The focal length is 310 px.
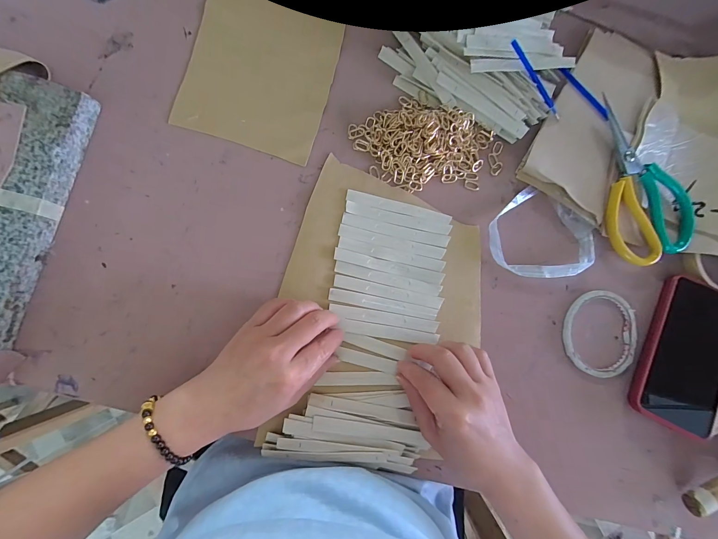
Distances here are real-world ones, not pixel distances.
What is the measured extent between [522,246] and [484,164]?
0.338 feet

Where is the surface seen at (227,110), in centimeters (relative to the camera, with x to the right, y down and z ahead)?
(-13.9, -16.8, 32.9)

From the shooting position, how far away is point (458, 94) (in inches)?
13.61

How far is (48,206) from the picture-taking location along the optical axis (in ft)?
0.941

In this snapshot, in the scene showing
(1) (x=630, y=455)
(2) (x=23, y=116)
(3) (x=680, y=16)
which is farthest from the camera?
(3) (x=680, y=16)

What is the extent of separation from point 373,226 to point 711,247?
0.386 m

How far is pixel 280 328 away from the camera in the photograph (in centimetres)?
26.0

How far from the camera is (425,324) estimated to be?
0.328 m

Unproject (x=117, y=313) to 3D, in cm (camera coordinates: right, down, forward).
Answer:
(-23.3, 4.3, 29.9)

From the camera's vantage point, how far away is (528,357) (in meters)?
0.342

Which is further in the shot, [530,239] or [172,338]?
[530,239]

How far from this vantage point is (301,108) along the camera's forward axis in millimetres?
342

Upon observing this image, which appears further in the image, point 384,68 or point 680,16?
point 680,16

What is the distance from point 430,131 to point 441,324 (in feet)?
0.673

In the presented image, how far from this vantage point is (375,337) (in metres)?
0.322

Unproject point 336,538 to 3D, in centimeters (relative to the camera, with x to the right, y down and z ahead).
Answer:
(-1.5, 17.7, 20.5)

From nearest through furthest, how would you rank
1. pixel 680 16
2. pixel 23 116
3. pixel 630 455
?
pixel 23 116
pixel 630 455
pixel 680 16

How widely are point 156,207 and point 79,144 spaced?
8.9 centimetres

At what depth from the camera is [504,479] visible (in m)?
0.255

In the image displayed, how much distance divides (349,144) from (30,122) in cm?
29.6

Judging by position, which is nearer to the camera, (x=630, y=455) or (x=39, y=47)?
(x=39, y=47)

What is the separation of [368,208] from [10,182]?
325mm

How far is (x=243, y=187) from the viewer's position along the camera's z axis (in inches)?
12.87
